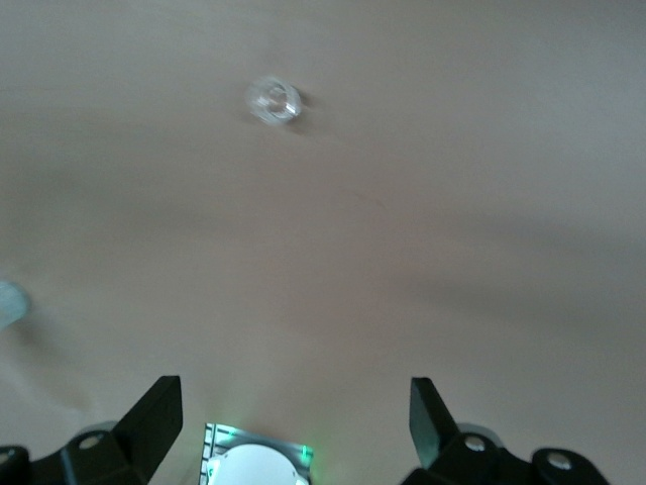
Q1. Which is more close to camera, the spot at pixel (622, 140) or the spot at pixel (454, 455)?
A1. the spot at pixel (454, 455)

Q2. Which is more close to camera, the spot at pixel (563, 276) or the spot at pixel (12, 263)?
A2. the spot at pixel (563, 276)

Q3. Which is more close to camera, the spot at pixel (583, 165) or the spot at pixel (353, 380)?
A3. the spot at pixel (583, 165)

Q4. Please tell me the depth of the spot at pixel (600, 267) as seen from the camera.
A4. roughly 50.7 cm

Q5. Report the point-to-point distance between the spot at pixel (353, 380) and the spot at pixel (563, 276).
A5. roughly 33.5 cm

